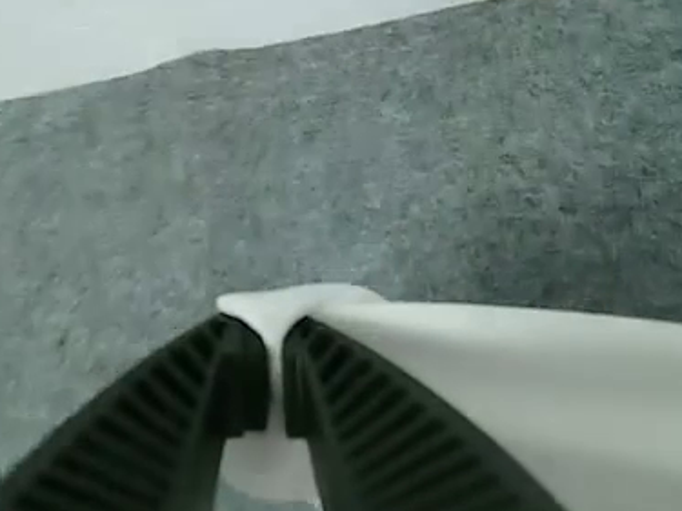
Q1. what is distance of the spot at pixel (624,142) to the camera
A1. roughly 12.1 inches

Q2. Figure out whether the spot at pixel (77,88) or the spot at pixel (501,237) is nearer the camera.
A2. the spot at pixel (501,237)

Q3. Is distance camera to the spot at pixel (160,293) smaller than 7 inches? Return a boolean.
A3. false

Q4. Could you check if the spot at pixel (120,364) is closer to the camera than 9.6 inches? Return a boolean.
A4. false

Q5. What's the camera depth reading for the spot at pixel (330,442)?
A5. roughly 4.1 inches

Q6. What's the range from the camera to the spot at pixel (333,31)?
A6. roughly 14.5 inches

